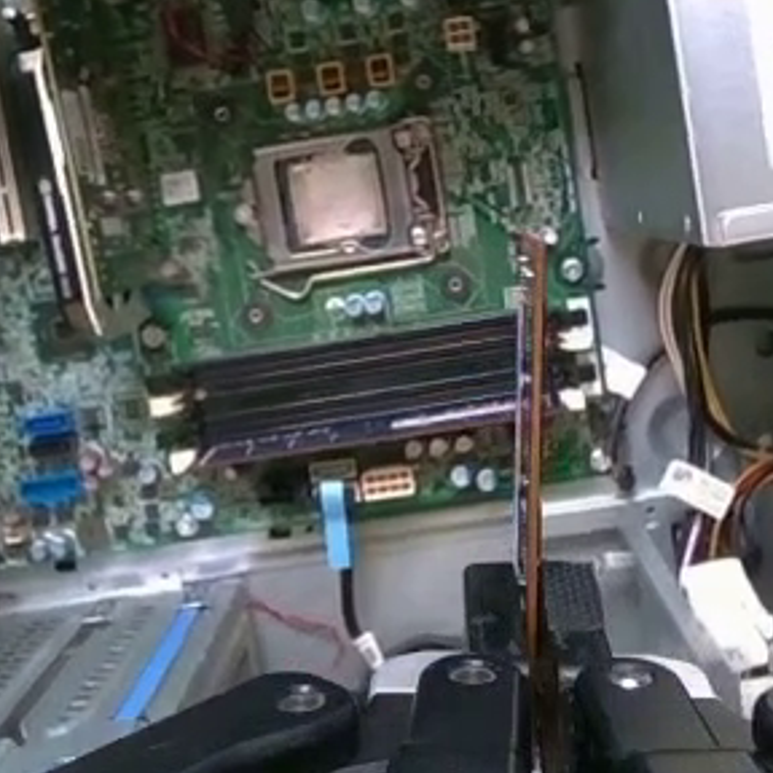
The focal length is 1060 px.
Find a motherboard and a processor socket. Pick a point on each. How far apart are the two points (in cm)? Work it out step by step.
Motherboard: at (234, 165), depth ≈ 39.1 cm
Processor socket: at (347, 205), depth ≈ 38.7 cm
Gap in the image plane ≈ 4.5 cm
Depth gap = 39.1 − 38.7 = 0.4 cm
Total distance = √(gap in the image plane² + depth gap²) = √(4.5² + 0.4²) = 4.5 cm
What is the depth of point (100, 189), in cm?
33.7
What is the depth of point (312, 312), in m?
0.395
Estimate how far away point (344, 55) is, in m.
0.387
